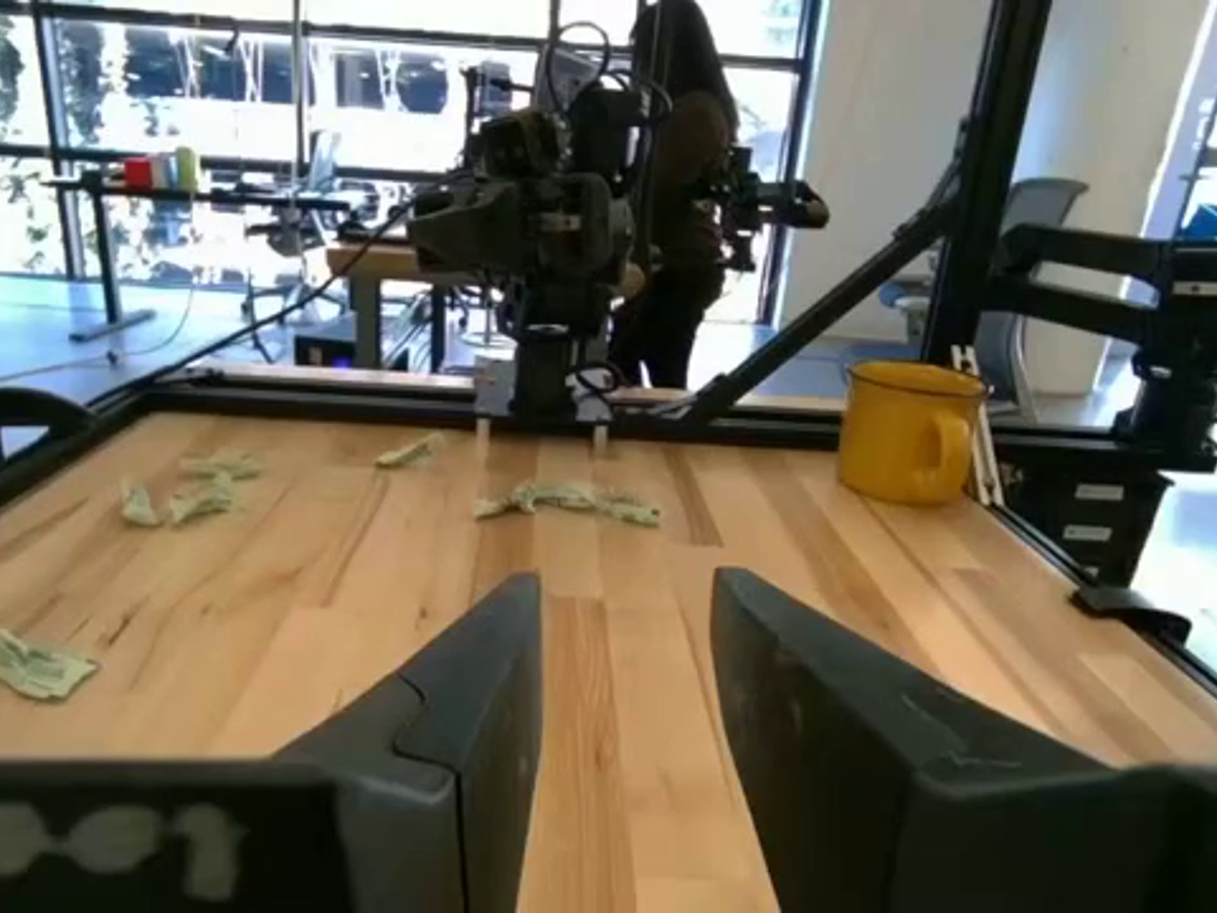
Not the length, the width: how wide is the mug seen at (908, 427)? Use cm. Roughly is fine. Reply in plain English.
Width-wise, the mug seen at (908, 427) comes in at 11 centimetres.
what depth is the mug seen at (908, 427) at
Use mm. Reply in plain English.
Along the camera's viewing axis, the mug seen at (908, 427) is 634 millimetres out.
